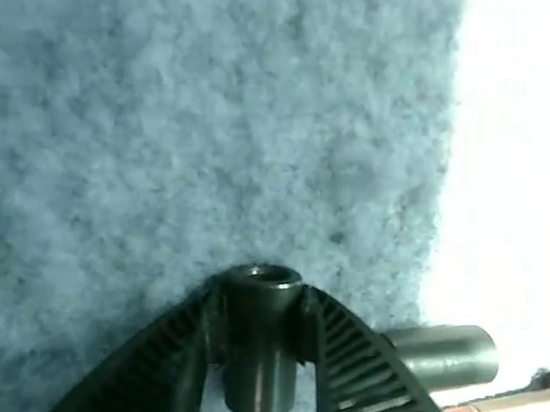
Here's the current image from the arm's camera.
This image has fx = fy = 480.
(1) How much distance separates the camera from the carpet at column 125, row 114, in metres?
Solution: It's 0.105 m away.
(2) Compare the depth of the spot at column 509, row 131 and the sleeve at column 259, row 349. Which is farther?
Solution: The farther one is the spot at column 509, row 131.
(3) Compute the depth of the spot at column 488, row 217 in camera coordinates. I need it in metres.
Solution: Roughly 0.145 m from the viewpoint.
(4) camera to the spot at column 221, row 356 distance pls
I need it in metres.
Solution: Looks like 0.112 m.
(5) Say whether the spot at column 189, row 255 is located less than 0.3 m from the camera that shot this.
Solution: Yes.
